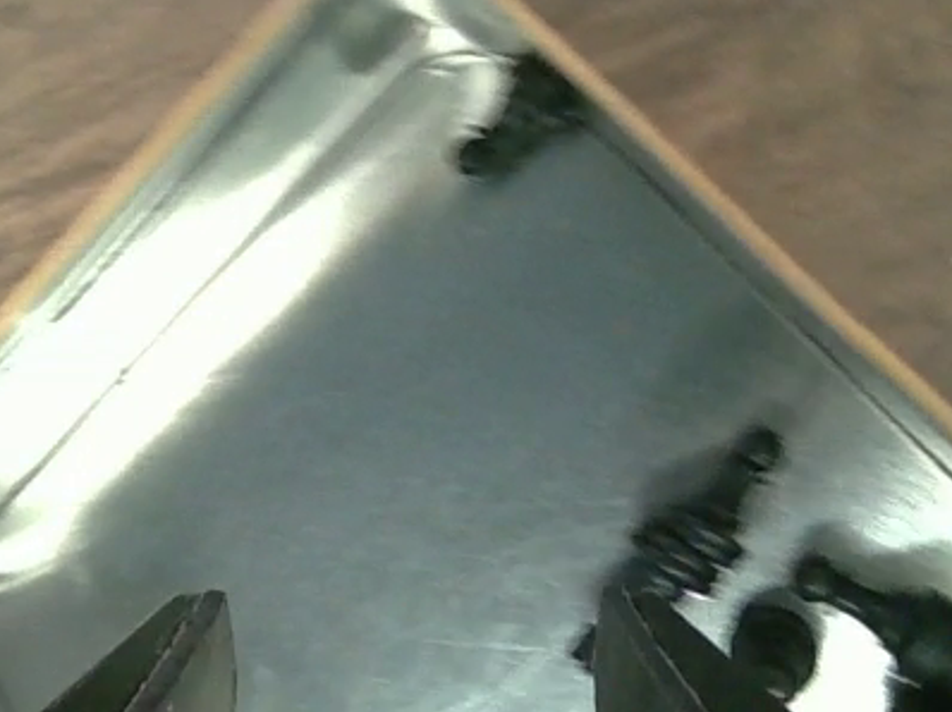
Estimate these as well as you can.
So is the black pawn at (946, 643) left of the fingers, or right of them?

right

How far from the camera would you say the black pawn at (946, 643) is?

about 14.3 cm

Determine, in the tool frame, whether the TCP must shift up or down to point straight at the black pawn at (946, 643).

down

